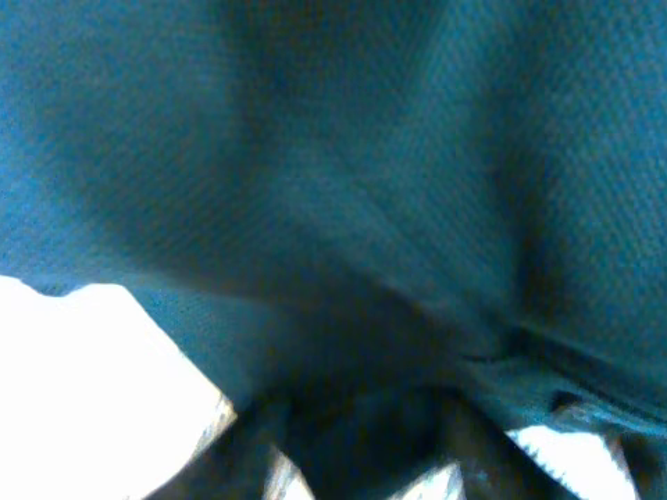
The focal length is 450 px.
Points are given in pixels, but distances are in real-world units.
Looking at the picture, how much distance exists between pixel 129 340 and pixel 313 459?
0.156ft

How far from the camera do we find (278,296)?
0.286 ft

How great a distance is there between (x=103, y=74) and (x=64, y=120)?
1.0 cm

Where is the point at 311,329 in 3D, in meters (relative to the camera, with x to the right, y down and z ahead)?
(-0.004, 0.016, 0.090)

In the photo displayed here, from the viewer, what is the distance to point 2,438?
0.371 ft

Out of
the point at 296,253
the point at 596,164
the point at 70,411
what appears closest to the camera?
the point at 596,164

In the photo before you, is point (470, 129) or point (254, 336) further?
point (254, 336)

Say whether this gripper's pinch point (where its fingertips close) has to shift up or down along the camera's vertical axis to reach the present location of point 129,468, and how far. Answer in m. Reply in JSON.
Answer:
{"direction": "down", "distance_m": 0.018}

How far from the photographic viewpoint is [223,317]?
93 mm

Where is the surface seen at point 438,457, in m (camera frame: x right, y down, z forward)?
(0.021, 0.042, 0.089)

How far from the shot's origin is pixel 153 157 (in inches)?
3.06

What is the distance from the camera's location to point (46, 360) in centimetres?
10.6

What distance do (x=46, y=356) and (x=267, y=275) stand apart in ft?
0.20

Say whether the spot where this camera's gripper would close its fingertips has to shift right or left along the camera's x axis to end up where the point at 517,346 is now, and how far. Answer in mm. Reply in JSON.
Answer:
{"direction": "right", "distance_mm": 28}

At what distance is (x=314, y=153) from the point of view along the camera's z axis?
7.7 cm

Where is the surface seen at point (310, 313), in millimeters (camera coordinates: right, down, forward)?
(-4, 12, 89)

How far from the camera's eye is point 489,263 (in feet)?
0.25

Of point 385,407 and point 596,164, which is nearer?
point 596,164

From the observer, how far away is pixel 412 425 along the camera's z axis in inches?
3.59

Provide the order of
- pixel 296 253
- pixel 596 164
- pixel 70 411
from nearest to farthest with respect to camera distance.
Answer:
pixel 596 164 < pixel 296 253 < pixel 70 411

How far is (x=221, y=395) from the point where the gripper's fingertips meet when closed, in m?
0.03

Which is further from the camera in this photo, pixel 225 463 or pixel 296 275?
pixel 296 275

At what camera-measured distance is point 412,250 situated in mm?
80

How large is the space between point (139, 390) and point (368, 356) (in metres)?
0.05

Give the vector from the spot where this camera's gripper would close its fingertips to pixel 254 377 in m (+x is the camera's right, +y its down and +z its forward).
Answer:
(-0.022, -0.008, 0.000)

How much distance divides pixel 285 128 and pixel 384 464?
0.224 feet

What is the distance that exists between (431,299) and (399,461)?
0.115 ft
